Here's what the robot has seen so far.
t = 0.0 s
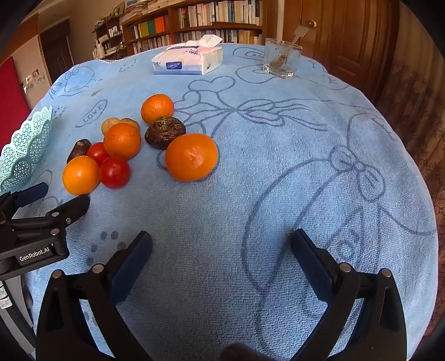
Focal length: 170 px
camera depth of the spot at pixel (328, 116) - 0.19 m
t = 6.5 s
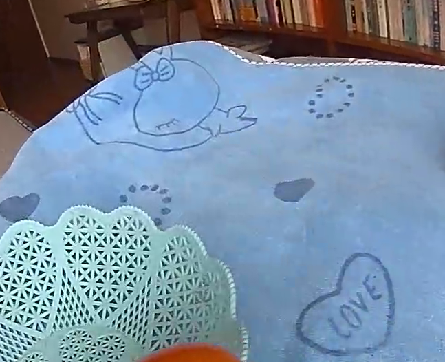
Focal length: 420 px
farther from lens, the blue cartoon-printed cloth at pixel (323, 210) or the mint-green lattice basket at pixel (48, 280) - The blue cartoon-printed cloth
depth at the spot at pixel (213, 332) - 0.21 m
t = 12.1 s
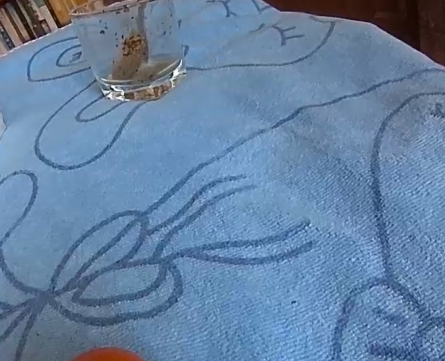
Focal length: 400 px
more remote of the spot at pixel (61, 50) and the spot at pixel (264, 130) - The spot at pixel (61, 50)
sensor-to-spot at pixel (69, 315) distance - 0.15 m
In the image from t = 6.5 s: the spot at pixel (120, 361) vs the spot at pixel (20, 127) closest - The spot at pixel (120, 361)
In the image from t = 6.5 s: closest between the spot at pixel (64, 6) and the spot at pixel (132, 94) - The spot at pixel (132, 94)
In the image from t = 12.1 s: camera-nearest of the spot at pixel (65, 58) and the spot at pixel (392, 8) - The spot at pixel (65, 58)
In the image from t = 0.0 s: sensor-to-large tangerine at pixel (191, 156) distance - 0.12 m
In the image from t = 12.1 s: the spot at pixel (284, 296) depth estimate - 0.14 m
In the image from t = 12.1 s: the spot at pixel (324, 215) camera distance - 0.17 m
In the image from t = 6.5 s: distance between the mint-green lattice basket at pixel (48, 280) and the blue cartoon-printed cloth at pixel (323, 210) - 0.21 m
